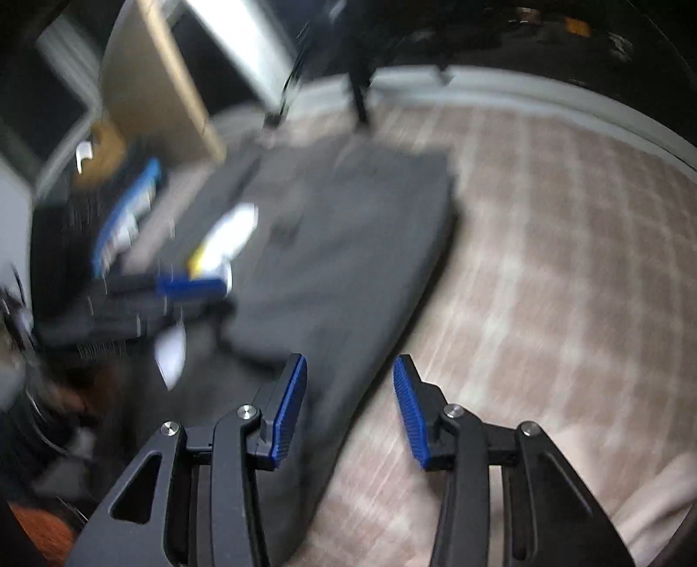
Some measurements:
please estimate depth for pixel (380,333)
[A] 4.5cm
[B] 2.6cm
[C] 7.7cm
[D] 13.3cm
D
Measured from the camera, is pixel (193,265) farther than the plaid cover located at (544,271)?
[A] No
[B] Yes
B
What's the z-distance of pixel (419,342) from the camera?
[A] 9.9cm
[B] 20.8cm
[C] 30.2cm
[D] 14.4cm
D
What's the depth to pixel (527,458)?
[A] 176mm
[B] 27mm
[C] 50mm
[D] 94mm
C
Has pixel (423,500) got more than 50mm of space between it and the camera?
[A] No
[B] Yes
B
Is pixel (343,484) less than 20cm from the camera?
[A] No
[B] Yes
B
